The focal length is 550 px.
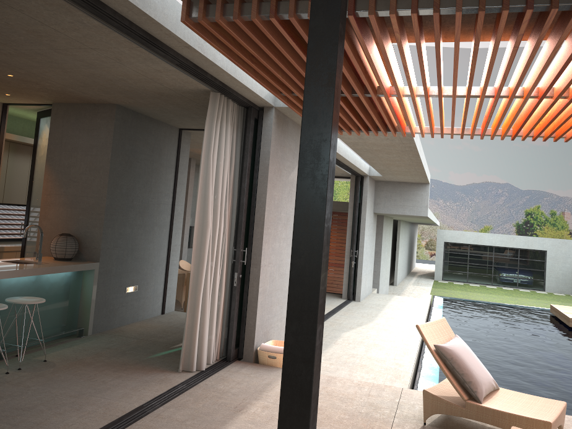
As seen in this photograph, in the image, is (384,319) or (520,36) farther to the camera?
(384,319)

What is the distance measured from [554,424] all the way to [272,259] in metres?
3.45

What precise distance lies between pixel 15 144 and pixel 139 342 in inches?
154

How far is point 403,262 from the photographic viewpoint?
93.5 feet

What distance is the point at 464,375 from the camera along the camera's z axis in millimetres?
4754

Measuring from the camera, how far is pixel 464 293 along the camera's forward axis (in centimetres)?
2469

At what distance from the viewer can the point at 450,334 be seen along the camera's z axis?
211 inches

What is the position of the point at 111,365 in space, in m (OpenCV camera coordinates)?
(-1.80, 1.55, 5.73)

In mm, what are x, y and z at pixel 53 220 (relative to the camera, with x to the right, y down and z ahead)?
(-3065, 71, 7203)

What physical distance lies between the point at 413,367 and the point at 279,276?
8.28ft

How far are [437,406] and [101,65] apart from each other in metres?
4.31

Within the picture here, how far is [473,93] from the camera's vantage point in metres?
4.54

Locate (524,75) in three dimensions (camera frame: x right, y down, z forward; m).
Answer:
(1.65, -0.96, 3.74)

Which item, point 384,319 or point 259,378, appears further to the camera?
point 384,319

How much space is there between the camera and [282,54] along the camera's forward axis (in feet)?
12.9

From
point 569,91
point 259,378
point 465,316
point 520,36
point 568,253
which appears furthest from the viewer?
point 568,253

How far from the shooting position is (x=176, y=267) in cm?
902

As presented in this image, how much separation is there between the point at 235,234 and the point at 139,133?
2287 mm

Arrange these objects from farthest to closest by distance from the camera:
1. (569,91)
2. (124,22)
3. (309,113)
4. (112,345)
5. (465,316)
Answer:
(465,316) > (112,345) > (569,91) > (124,22) > (309,113)

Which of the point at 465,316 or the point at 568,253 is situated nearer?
the point at 465,316

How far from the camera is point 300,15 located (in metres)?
3.03

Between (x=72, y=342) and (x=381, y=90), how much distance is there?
4.58 metres

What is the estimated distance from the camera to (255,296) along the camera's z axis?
6386mm
